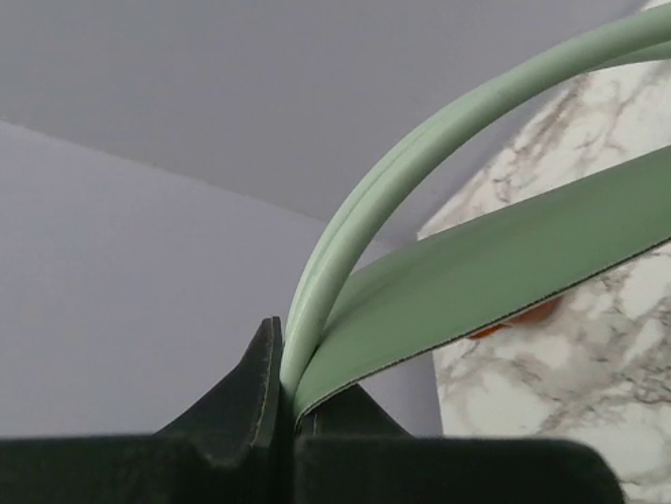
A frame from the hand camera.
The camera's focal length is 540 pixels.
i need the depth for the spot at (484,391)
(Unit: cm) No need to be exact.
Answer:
53 cm.
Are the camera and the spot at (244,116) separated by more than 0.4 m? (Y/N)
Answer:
Y.
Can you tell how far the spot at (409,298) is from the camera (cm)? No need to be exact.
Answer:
10 cm.
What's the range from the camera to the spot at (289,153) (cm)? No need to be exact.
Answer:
64 cm.
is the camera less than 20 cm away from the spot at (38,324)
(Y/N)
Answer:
N.
